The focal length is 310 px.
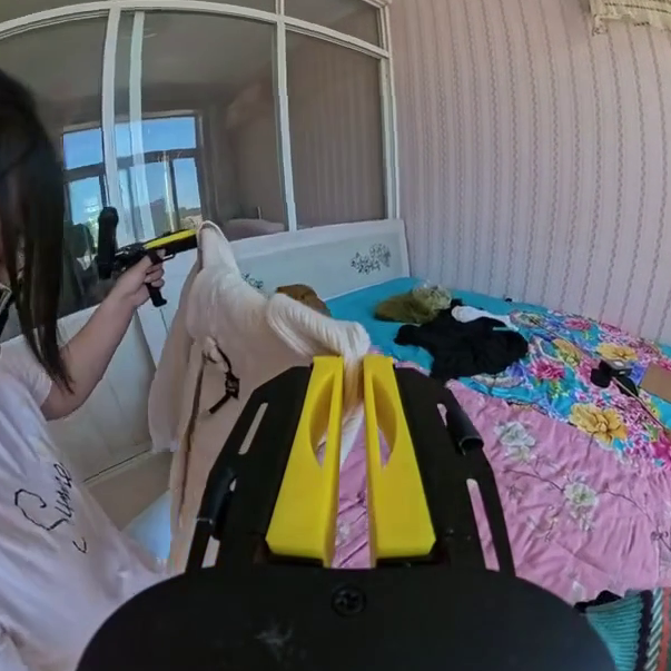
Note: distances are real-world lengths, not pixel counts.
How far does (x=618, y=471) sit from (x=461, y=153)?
239.1 cm

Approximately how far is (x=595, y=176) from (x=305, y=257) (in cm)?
220.5

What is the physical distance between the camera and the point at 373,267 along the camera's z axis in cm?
267.8

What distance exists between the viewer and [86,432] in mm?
1566

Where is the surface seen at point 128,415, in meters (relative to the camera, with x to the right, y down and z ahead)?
(-1.341, 0.490, 1.735)

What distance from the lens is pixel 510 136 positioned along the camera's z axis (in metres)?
1.869

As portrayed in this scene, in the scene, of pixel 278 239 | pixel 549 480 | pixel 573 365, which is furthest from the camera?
pixel 278 239

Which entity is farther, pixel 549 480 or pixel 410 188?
pixel 410 188

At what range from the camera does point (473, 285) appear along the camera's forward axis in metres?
2.523

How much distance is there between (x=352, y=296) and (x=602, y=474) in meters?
2.086

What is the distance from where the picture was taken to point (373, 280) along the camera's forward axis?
8.916ft

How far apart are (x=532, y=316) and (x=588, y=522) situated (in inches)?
66.23

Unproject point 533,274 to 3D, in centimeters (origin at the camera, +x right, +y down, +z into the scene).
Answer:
(154.9, -50.6, 215.6)

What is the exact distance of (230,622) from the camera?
0.037 meters

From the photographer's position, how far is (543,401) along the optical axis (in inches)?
46.73

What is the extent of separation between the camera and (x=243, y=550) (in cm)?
5.5

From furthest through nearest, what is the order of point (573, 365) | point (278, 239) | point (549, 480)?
point (278, 239)
point (573, 365)
point (549, 480)

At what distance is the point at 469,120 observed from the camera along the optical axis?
2014mm

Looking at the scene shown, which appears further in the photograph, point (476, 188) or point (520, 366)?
point (476, 188)

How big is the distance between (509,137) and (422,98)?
80.1 cm

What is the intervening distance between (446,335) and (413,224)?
137.1cm

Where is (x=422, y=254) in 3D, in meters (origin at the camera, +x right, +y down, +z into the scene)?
(0.782, -0.747, 2.746)

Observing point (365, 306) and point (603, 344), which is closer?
point (603, 344)
